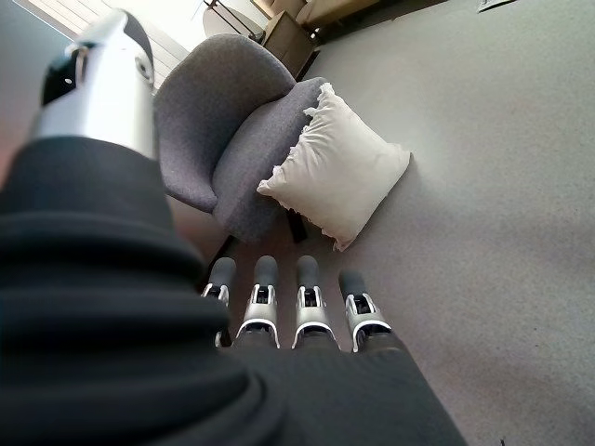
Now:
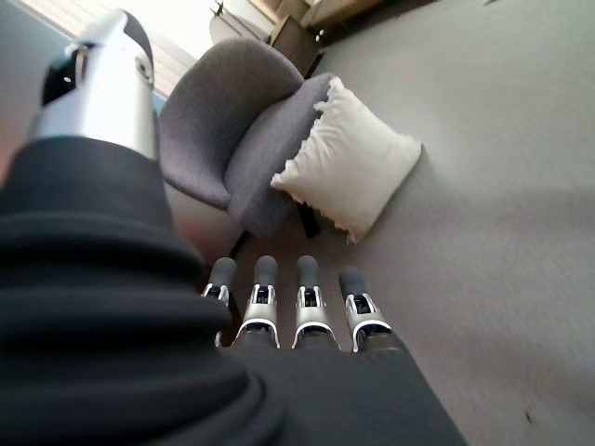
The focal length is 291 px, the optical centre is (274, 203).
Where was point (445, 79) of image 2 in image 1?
[437, 88]
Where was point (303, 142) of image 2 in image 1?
[291, 148]
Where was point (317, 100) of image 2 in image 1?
[307, 105]
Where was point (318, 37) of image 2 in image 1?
[313, 35]
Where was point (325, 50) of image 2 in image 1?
[321, 48]
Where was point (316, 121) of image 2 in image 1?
[305, 126]
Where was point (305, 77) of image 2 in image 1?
[297, 79]
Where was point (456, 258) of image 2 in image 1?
[440, 274]
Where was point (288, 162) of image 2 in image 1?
[276, 168]
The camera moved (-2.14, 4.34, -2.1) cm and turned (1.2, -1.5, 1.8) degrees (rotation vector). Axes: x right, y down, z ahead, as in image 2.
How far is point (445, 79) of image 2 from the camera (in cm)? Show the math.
Match in image 1: (437, 88)
Lens distortion: small
Without the rotation = (437, 88) rotated by (-1.2, 1.5, -1.8) degrees = (442, 88)
Shift in y = 88 - 79 = 9 px, too small to triangulate
Depth: about 120.5 cm
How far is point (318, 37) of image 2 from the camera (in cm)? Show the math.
Match in image 1: (313, 35)
Lens distortion: small
Without the rotation = (313, 35) rotated by (-1.2, 1.5, -1.8) degrees = (315, 41)
Shift in y = 41 - 37 = 4 px, too small to triangulate
Depth: about 251.5 cm
